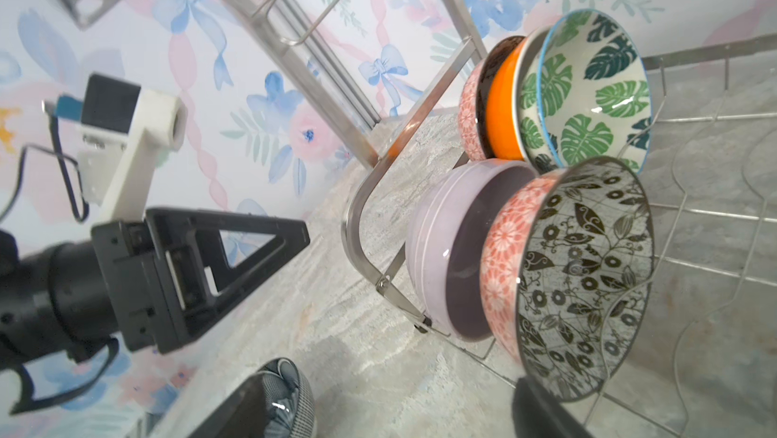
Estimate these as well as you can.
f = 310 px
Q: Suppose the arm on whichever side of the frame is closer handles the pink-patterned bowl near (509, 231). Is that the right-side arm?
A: yes
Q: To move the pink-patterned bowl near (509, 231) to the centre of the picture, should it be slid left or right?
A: left
